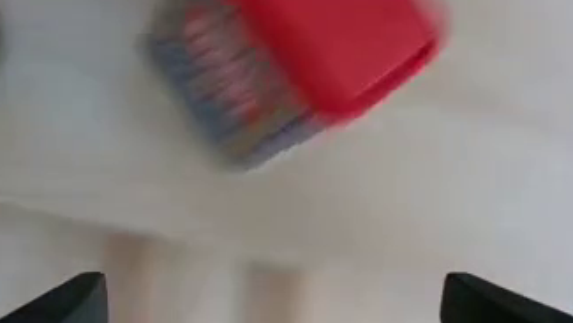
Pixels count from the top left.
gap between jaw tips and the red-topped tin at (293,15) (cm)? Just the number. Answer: 6.6
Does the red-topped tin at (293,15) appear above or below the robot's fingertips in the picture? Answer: above
